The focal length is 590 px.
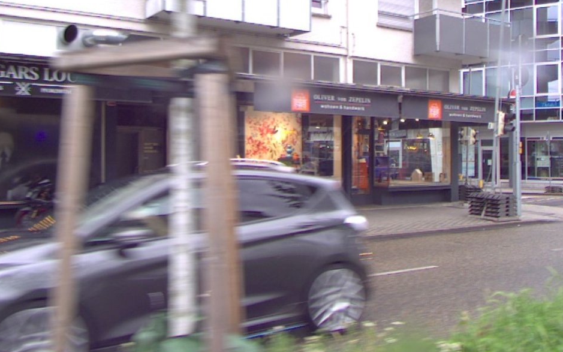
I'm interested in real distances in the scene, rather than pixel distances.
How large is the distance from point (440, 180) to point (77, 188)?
59.7ft

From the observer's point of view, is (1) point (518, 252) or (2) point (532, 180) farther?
(2) point (532, 180)

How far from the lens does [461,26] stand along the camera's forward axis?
18.1 metres

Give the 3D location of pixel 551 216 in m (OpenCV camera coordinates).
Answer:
(7.32, 1.04, 16.59)

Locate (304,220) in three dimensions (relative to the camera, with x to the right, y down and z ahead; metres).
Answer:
(0.20, 0.37, 5.13)

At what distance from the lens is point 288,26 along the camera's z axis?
14999 millimetres

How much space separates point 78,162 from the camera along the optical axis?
2357 mm

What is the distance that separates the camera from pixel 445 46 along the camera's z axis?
17.8 metres

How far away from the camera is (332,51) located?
658 inches

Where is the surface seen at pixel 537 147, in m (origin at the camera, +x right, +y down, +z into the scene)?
(14.64, -1.63, 34.76)

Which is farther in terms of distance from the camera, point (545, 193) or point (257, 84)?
point (545, 193)

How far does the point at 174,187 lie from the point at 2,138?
35.3 ft

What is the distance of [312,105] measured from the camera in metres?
13.4

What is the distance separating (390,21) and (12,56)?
1170cm

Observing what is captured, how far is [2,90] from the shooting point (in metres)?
9.51

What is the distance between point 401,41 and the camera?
18194 mm

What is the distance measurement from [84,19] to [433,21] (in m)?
11.5

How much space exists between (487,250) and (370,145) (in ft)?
28.7

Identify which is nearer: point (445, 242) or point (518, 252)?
point (518, 252)

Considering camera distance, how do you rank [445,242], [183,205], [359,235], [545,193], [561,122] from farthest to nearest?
[561,122], [545,193], [445,242], [359,235], [183,205]

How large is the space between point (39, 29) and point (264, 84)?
487cm

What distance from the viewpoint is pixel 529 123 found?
33.8 meters

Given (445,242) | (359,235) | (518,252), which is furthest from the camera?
(445,242)
